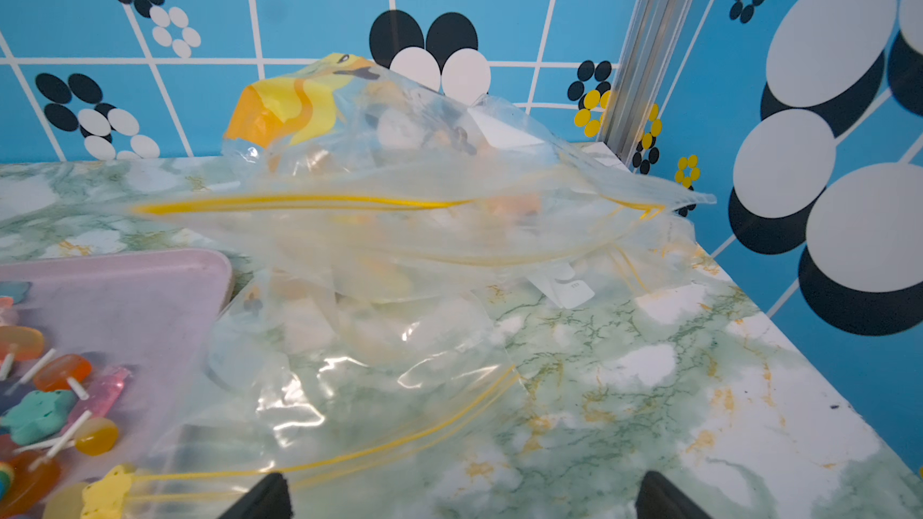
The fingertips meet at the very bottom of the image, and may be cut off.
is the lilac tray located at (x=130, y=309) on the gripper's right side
No
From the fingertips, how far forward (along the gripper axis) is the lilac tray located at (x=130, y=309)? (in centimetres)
12.9 centimetres
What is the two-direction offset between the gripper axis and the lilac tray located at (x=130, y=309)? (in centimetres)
Left: 20.2 centimetres and down: 2.3 centimetres
